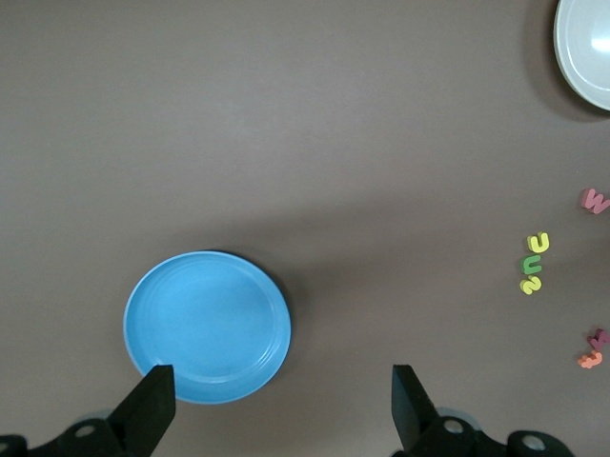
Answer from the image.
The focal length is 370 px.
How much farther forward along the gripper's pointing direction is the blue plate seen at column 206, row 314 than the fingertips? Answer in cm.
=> 29.1
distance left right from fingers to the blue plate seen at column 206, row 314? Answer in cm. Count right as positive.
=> -11.7
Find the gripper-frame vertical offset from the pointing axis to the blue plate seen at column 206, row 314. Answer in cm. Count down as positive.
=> 6.6
